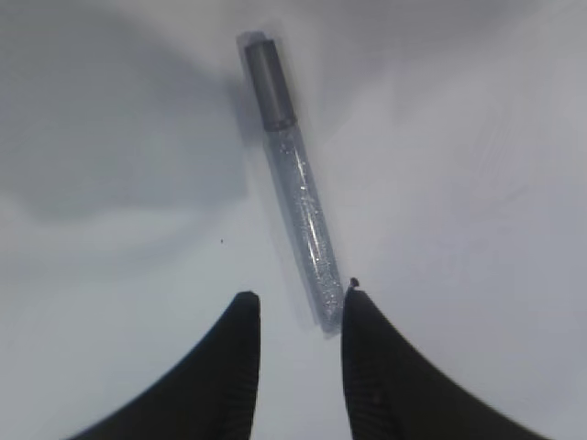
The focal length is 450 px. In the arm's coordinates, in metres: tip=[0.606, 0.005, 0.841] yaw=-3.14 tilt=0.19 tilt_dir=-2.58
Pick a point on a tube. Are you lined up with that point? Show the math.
Tube: pixel (291, 189)
Where the gripper would land: (272, 234)
Gap right in the image: about 0.008 m
Gap up in the image: about 0.020 m
Image right, in the arm's axes = (cos(yaw), sin(yaw)) = (cos(-3.14), sin(-3.14)) = (-1.000, -0.002)
Image up, in the arm's axes = (-sin(yaw), cos(yaw)) = (0.002, -1.000)
Move = gap right * image right + gap up * image up = 0.008 * (-1.000, -0.002) + 0.020 * (0.002, -1.000) = (-0.008, -0.020) m
Target = tip + move = (0.606, 0.005) + (-0.008, -0.020) = (0.598, -0.015) m
Distance to move = sqrt((-0.008)^2 + (-0.020)^2) = 0.022 m
Lined up (within 0.02 m)? 0.022 >= 0.02, so no
